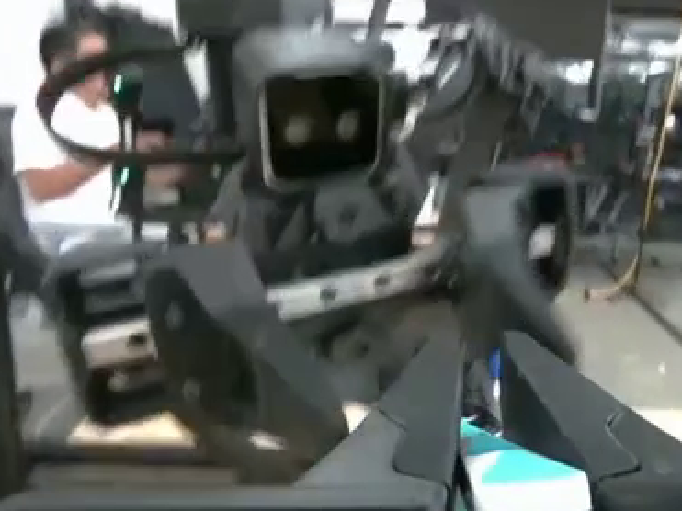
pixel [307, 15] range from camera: 256 millimeters.
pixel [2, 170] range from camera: 477 millimeters.
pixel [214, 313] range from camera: 170 millimeters.
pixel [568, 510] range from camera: 61 millimeters.
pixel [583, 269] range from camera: 4373 millimeters.
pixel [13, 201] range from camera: 483 millimeters.
